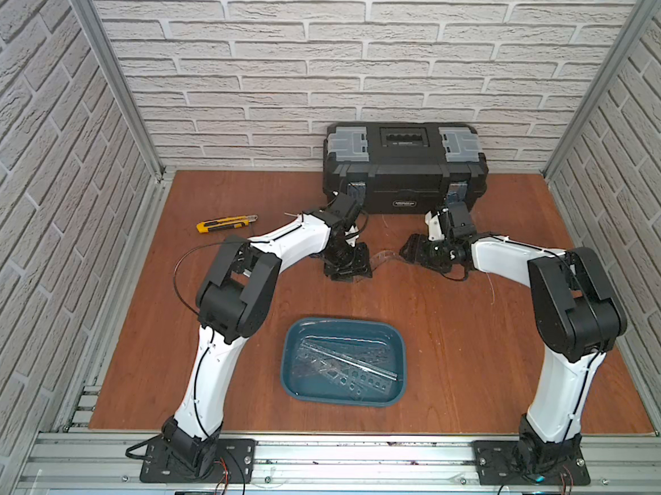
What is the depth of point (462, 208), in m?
0.83
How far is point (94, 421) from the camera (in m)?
0.80
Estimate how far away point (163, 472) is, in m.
0.74
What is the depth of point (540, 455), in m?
0.66
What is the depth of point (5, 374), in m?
0.69
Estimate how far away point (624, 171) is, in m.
0.95
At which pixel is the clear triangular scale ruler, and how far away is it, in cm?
(352, 375), 85.4 cm
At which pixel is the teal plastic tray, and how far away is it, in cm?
(325, 360), 87.3 cm
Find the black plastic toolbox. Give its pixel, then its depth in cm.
(431, 168), 100.7 cm
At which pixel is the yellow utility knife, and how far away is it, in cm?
(218, 222), 109.8 cm
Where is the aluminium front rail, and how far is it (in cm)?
(284, 464), 76.9 cm
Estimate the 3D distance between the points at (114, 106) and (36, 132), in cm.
30.9
